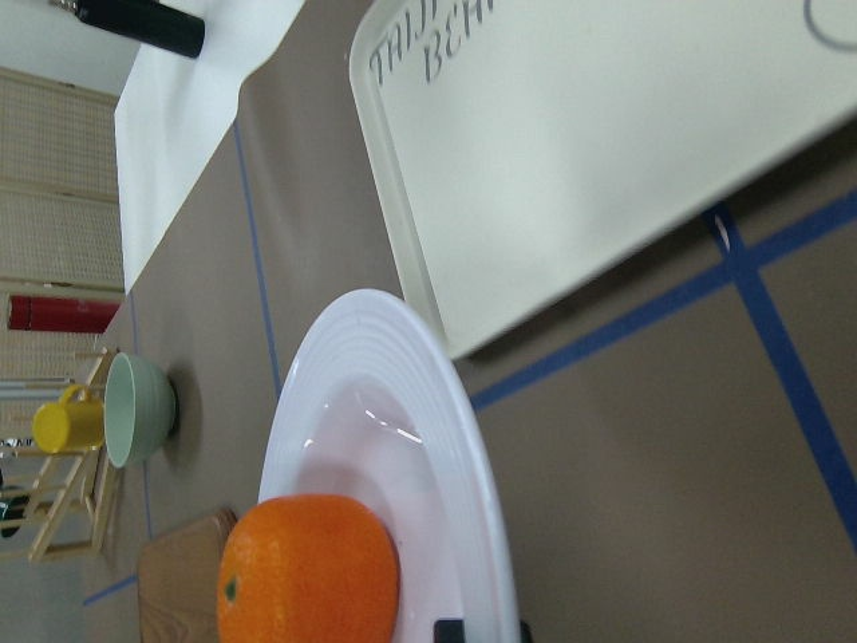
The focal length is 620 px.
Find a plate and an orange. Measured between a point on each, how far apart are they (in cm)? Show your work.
Plate: at (372, 427), depth ≈ 22.0 cm
Orange: at (311, 561), depth ≈ 19.7 cm
Offset in the image plane ≈ 4.3 cm
Depth offset = 22.0 - 19.7 = 2.3 cm
Distance = √(offset in the image plane² + depth offset²) = √(4.3² + 2.3²) = 4.9 cm
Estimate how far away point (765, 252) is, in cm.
24.7
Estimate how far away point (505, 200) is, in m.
0.353
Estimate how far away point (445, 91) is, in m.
0.398
